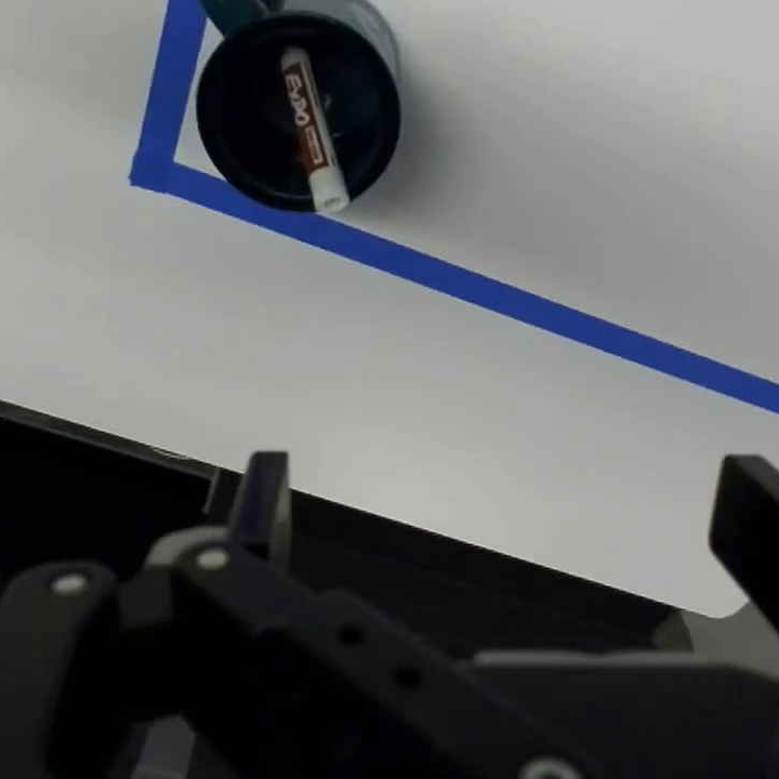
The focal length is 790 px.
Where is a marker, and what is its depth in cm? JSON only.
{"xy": [307, 122], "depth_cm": 41.5}
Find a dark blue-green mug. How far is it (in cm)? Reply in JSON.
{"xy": [253, 114], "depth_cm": 44.3}
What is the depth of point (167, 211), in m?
0.54
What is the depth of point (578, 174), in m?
0.50
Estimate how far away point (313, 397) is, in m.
0.63
